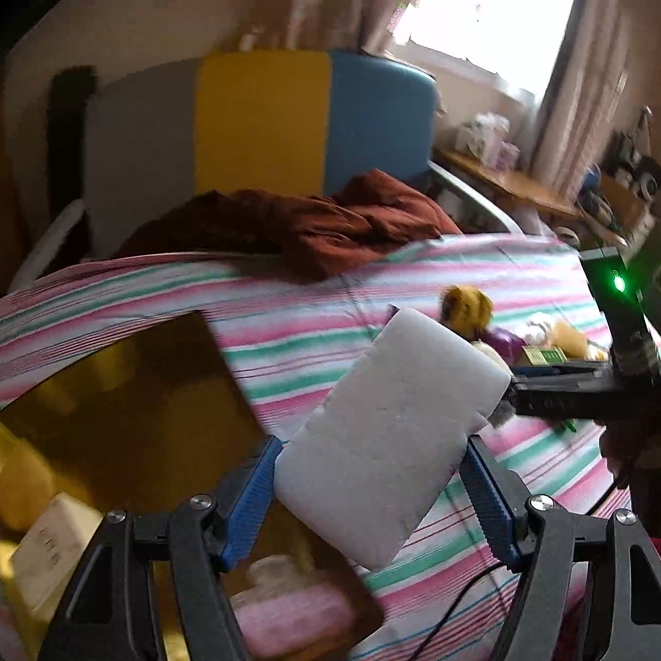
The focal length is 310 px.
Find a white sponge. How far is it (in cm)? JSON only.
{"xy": [386, 437], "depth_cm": 11.6}
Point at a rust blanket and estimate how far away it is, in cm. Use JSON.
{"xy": [320, 223], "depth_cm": 37.1}
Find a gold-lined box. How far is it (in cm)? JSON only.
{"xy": [116, 407], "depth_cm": 22.0}
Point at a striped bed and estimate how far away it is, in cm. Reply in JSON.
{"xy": [320, 316], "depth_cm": 33.9}
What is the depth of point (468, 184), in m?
1.058
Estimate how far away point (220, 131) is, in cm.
61.3
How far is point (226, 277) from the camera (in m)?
0.354
